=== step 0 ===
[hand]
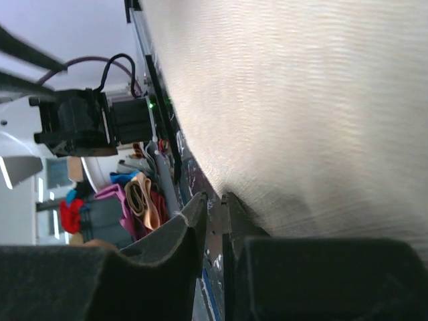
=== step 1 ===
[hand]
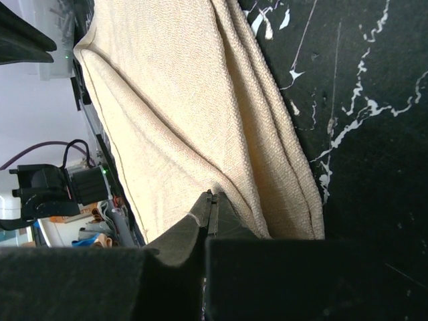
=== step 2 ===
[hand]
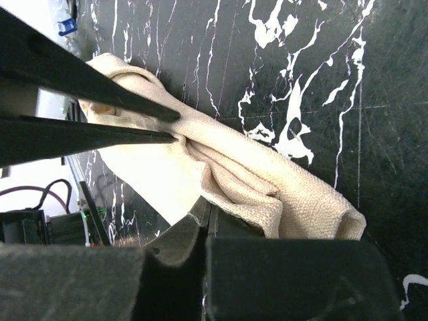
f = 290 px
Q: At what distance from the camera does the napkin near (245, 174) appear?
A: Around 132 mm.
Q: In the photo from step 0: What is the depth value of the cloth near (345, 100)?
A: Around 66 mm.
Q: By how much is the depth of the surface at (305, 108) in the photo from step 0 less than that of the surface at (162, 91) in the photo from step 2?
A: 112 mm.
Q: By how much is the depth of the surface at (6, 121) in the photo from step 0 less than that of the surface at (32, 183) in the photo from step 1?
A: 122 mm.
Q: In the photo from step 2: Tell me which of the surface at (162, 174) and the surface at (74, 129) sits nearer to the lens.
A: The surface at (74, 129).
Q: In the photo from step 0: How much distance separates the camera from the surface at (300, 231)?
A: Around 97 mm.
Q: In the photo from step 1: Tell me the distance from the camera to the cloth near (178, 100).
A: Around 164 mm.
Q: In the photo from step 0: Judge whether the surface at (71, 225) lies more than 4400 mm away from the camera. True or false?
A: False.
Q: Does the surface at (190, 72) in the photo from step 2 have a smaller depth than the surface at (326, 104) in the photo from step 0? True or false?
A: False.
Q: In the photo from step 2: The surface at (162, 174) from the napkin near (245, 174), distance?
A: Around 71 mm.
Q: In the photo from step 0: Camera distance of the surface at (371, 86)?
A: Around 59 mm.
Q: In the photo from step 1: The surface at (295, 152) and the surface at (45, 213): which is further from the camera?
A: The surface at (45, 213).
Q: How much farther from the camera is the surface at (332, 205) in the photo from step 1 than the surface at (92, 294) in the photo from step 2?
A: 59 mm.
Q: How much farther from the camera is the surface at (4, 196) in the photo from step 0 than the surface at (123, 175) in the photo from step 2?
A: 2112 mm.
